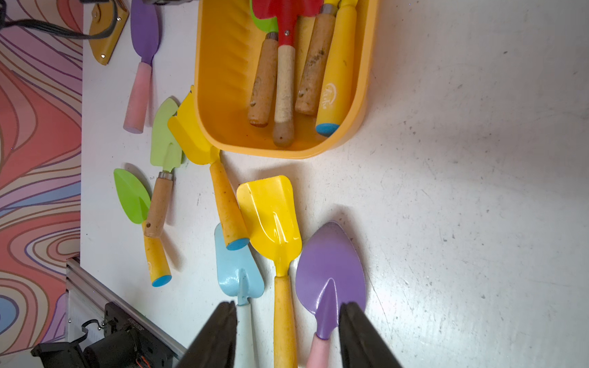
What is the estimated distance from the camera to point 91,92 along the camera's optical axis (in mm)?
464

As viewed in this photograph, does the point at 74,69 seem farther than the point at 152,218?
Yes

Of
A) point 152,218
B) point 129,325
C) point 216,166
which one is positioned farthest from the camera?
point 129,325

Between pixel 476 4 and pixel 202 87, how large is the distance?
24.1 centimetres

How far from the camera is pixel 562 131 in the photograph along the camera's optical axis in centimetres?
15.5

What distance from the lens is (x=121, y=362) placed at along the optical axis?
36.4cm

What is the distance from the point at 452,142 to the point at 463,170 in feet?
0.073

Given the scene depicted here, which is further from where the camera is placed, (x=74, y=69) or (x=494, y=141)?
(x=74, y=69)

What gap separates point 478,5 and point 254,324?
0.362m

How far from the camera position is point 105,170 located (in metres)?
0.446

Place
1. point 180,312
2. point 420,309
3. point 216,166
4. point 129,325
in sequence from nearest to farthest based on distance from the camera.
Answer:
1. point 420,309
2. point 216,166
3. point 180,312
4. point 129,325

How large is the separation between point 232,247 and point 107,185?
363 mm

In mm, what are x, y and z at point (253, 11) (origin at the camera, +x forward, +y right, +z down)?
(243, -44, -170)

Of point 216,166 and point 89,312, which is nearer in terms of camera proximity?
point 216,166

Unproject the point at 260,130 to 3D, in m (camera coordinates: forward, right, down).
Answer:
(0.253, -0.038, -0.055)

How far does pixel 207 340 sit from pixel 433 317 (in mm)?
196

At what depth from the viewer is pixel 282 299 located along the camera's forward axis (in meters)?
0.246

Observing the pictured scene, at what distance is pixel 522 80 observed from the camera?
163 mm

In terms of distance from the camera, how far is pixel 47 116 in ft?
1.607

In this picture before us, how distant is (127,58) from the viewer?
39.9 cm

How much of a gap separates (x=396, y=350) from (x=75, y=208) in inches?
28.18

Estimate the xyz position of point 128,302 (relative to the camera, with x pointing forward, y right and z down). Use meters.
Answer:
(0.418, -0.305, 0.204)

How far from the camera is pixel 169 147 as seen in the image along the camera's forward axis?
0.343 meters
